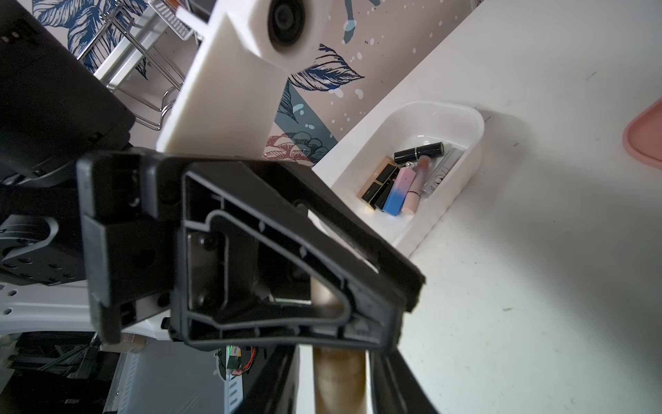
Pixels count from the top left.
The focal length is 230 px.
> please estimate depth for the surface at (304,126)
Reply in plain English.
The depth is 58.1 centimeters.
> The surface at (527,245) to the surface at (304,102), how far? Reply in plain English.
Estimated: 48.7 centimeters.
> Estimate how far from the lens the surface at (101,268) is. Reply in plain English.
7.7 centimeters from the camera.
> Next: the surface at (391,197) or the surface at (212,248), which is closer to the camera? Reply in plain English.
Going with the surface at (212,248).
> the depth at the surface at (535,295)? Reply in plain English.
Roughly 22.6 centimeters.
> Is the surface at (304,102) in excess of 40 centimeters from the lens?
yes
> From where this photo was taken, how far away is the surface at (527,245)? Reply in plain English.
About 25.0 centimeters from the camera.
> What's the as-the-crow-flies distance from the surface at (212,248) to the surface at (535,295)? Reply in plain English.
Best guess: 28.8 centimeters.
